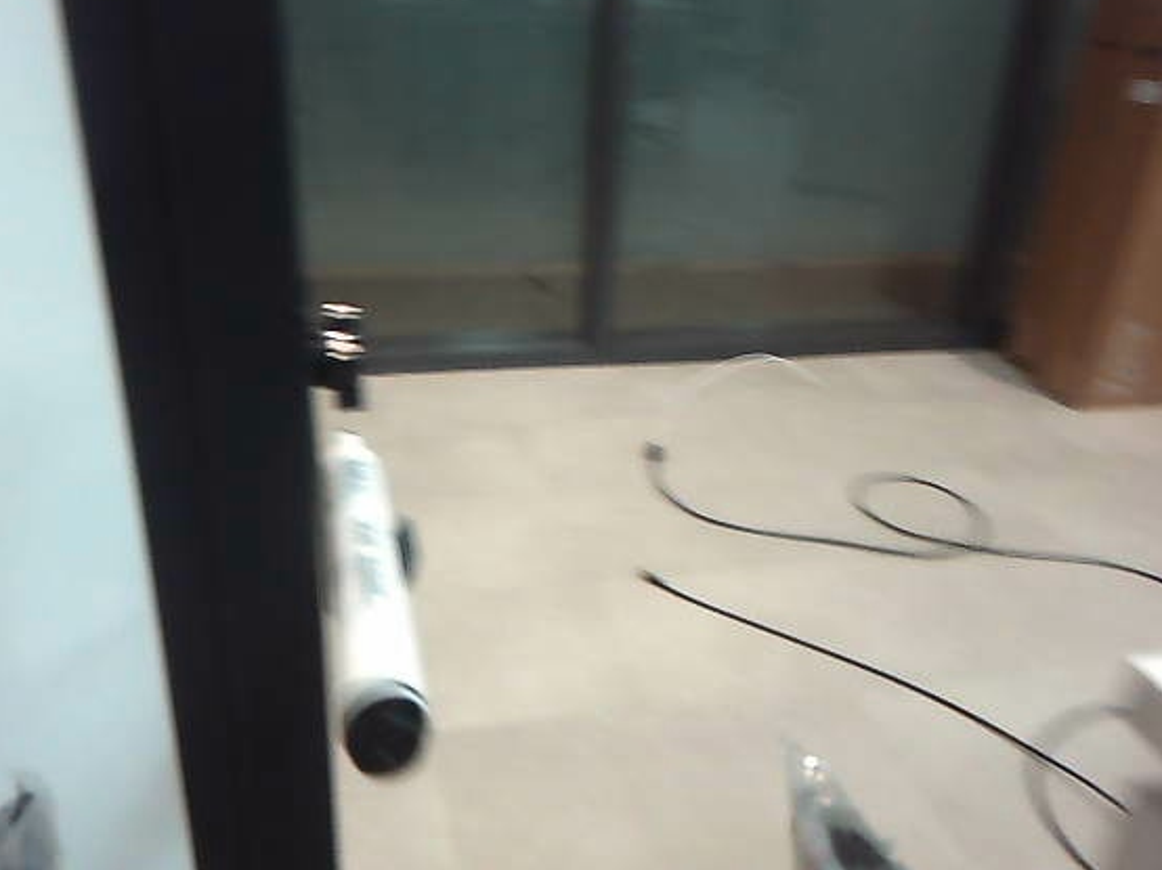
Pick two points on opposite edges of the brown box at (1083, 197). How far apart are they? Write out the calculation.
True size: about 82.0 cm
Edge pixels: (1083, 36), (1083, 405)
Apparent size = 405 - 36 = 369 px
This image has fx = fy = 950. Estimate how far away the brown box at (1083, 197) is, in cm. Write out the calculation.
Distance = focal length * true size / apparent size = 950 * 82.0 / 369 = 211.1 cm
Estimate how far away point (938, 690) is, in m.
1.41
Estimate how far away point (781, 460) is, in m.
2.04
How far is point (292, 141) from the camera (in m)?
0.16
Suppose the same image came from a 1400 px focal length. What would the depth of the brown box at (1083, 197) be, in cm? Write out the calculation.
Distance = focal length * true size / apparent size = 1400 * 82.0 / 369 = 311.1 cm
